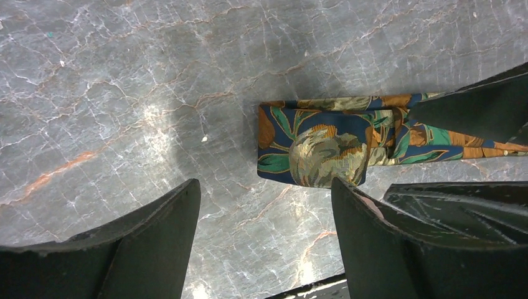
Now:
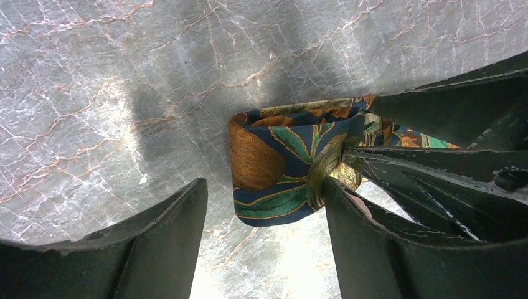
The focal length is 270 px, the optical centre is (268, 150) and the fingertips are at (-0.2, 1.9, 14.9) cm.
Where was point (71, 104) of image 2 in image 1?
[165, 77]
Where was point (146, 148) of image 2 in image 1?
[209, 114]
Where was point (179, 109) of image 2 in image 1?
[236, 88]
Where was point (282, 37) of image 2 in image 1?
[315, 41]
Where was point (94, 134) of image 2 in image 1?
[176, 100]
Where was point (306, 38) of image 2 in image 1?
[333, 44]
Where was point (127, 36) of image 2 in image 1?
[208, 33]
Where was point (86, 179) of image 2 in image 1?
[165, 133]
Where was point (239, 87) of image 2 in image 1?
[281, 75]
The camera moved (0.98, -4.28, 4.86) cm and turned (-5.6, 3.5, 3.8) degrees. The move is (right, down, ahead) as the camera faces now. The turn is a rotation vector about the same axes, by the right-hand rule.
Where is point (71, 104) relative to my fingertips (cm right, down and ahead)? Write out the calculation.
Match in image 1: (165, 77)
Lens distortion: small
With the camera's turn undone = (165, 77) rotated by (5.6, -3.5, -3.8) degrees = (136, 54)
Parallax in x = 136 - 71 = 65 px
Pixels from centre = 136 - 268 = -132 px
Depth = (focal length * move right - pixels from centre * move ahead) / parallax = (270 * 0.98 - (-132) * 4.86) / 65 = (264.6 - (-641.52)) / 65 = 906.12 / 65 = 13.9 cm
Right of the camera = (x - centre x) * depth / focal length = (71 - 268) * 13.9 / 270 = -10.1 cm
Down from the camera = (y - centre y) * depth / focal length = (104 - 150) * 13.9 / 270 = -2.4 cm
From the fingertips = (right, down, depth) - fingertips = (-10.1, -2.4, 13.9) - (-0.2, 1.9, 14.9) = (-9.9, -4.3, -1.0) cm
If I closed now, would that point be between the fingertips? no
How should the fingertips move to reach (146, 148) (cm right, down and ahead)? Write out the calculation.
Match in image 1: (209, 114)
Lens distortion: small
With the camera's turn undone = (209, 114) rotated by (5.6, -3.5, -3.8) degrees = (187, 91)
Parallax in y = 91 - 148 = -57 px
Pixels from centre = 91 - 150 = -59 px
Depth = (focal length * move down - pixels from centre * move ahead) / parallax = (270 * (-4.28) - (-59) * 4.86) / (-57) = (-1155.6 - (-286.74)) / (-57) = -868.86 / (-57) = 15.2 cm
Right of the camera = (x - centre x) * depth / focal length = (146 - 268) * 15.2 / 270 = -6.9 cm
Down from the camera = (y - centre y) * depth / focal length = (148 - 150) * 15.2 / 270 = -0.1 cm
From the fingertips = (right, down, depth) - fingertips = (-6.9, -0.1, 15.2) - (-0.2, 1.9, 14.9) = (-6.7, -2.0, 0.3) cm
If I closed now, would that point be between the fingertips? no
